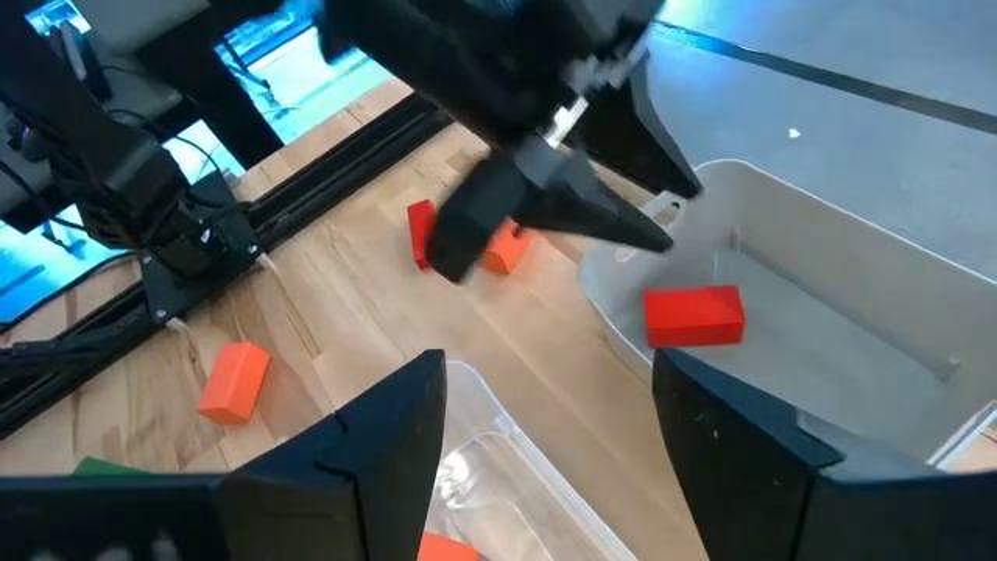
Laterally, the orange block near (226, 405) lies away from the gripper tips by 23.2 centimetres left.
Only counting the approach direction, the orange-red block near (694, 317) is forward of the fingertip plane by 20.0 centimetres.
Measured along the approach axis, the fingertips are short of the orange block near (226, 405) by 24.0 centimetres.
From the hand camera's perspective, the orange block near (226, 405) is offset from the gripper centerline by 17.4 centimetres down.
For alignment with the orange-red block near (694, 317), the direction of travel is right.
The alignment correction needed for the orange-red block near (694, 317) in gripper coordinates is 10.8 centimetres right and 7.9 centimetres down.
